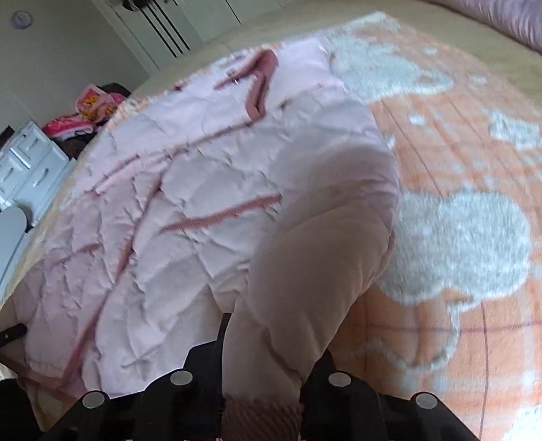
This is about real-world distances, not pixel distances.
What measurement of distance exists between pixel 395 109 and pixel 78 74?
2.92 meters

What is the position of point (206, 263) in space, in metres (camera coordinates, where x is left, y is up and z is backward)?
(0.048, -0.031, -0.210)

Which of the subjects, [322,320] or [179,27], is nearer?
[322,320]

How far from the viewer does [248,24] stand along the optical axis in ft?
4.35

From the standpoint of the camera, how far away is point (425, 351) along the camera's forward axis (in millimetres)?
133

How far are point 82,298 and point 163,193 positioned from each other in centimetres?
16.0

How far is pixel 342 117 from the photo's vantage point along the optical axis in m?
0.25

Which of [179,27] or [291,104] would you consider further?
[179,27]

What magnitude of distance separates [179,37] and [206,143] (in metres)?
3.25

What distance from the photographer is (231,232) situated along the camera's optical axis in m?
0.22

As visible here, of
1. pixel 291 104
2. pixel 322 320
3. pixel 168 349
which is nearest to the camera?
pixel 322 320

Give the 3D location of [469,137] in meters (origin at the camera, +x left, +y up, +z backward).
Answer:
(-0.182, 0.082, -0.213)

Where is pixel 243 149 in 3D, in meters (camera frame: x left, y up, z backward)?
(0.029, 0.078, -0.310)

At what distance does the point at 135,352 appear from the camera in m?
0.18

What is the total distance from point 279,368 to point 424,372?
10.5 centimetres

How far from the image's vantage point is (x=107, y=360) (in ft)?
0.62

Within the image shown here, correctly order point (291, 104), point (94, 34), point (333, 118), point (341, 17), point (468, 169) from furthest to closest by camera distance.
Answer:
point (94, 34)
point (341, 17)
point (291, 104)
point (333, 118)
point (468, 169)

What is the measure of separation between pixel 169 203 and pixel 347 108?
21.5 centimetres

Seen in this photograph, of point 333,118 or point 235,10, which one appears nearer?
point 333,118

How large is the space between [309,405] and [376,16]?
0.82 meters

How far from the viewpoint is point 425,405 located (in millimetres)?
60

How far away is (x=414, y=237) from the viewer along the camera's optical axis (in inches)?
7.02

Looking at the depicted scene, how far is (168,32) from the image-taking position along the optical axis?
2.66 meters
